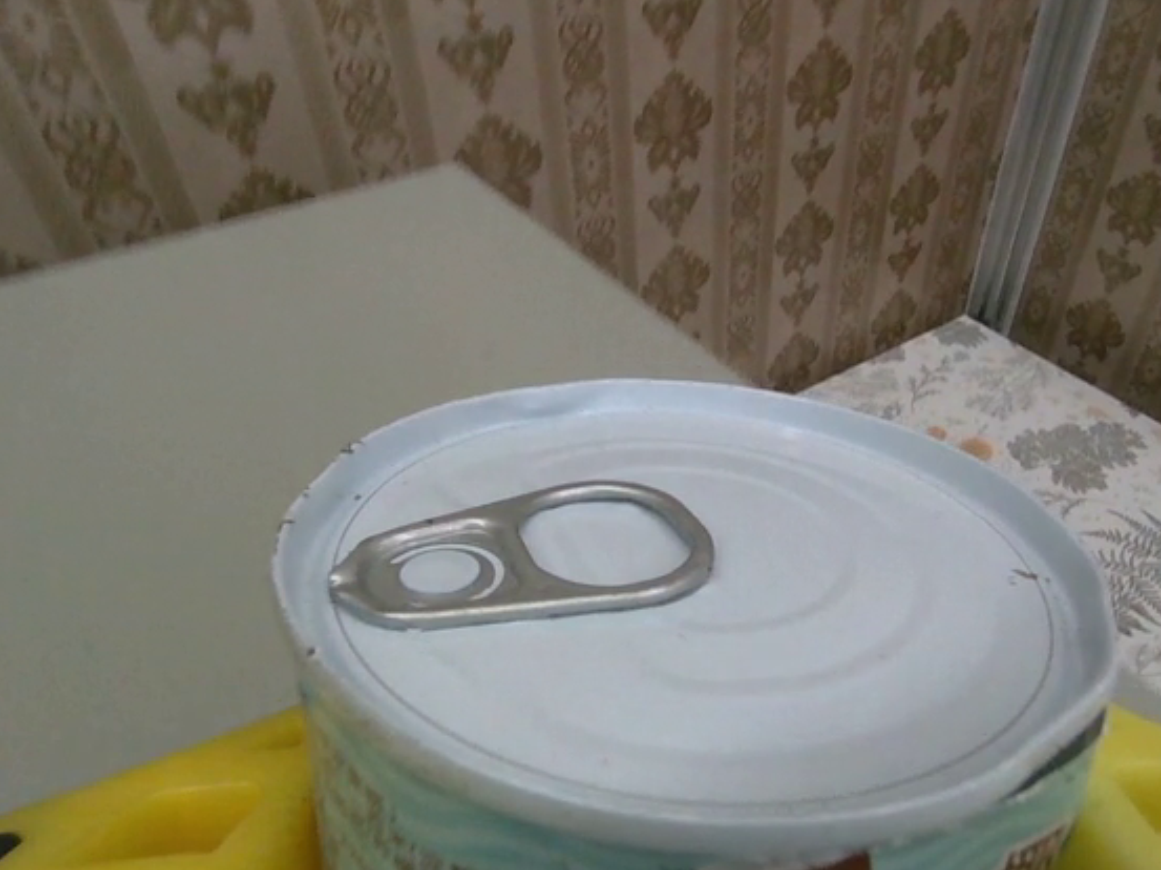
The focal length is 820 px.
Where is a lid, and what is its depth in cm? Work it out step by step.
Position in the image: (891, 637)
Edges: (276, 562), (1113, 673)
Size in the image = sqrt((1113 - 276)^2 + (673 - 562)^2) = 844 px
Real size: about 6.8 cm
Depth = focal length * real size / size in the image = 820 * 6.8 / 844 = 6.6 cm
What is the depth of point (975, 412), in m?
0.792
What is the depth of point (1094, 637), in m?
0.067
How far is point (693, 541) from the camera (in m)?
0.077
